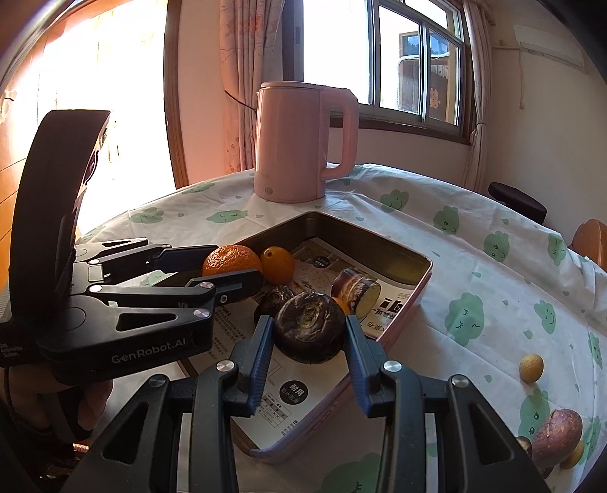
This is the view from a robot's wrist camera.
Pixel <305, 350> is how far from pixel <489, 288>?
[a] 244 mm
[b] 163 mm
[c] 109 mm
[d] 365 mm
a
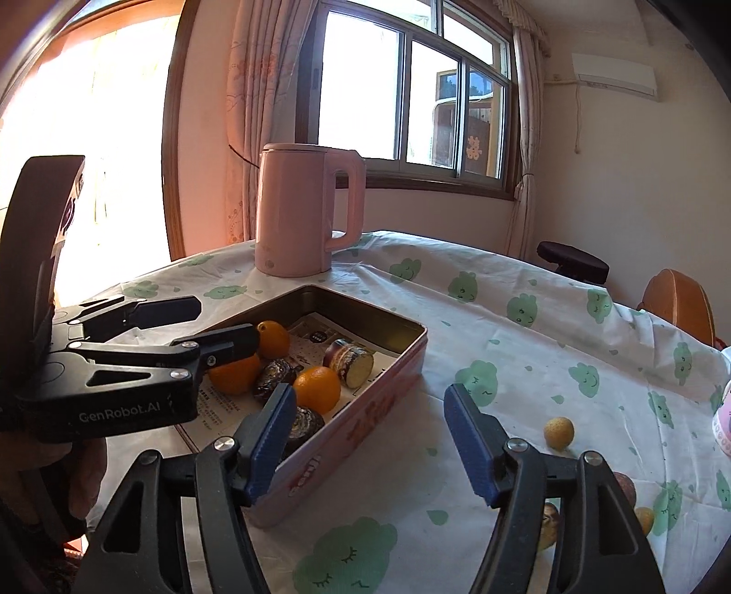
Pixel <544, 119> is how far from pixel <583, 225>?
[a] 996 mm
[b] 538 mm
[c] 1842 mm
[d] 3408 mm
a
